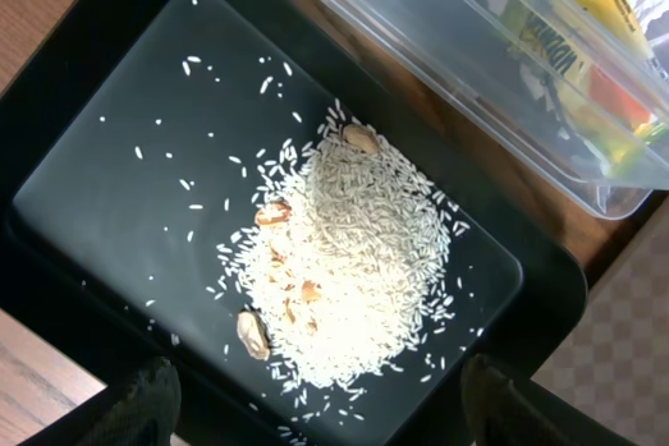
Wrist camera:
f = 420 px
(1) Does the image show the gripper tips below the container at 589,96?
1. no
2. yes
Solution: 2
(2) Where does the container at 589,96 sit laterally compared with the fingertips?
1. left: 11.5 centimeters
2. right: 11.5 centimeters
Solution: 2
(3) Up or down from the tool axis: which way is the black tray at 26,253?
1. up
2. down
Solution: 2
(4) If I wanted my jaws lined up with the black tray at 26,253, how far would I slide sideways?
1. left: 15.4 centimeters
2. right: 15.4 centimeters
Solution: 1
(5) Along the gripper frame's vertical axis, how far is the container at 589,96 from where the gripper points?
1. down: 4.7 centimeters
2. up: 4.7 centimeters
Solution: 2
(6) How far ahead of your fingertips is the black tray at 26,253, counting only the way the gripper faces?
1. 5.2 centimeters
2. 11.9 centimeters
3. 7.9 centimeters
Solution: 2
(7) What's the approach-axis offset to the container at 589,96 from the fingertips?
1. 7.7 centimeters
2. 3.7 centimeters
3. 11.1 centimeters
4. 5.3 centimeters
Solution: 3
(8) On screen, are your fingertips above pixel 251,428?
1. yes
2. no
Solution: 1
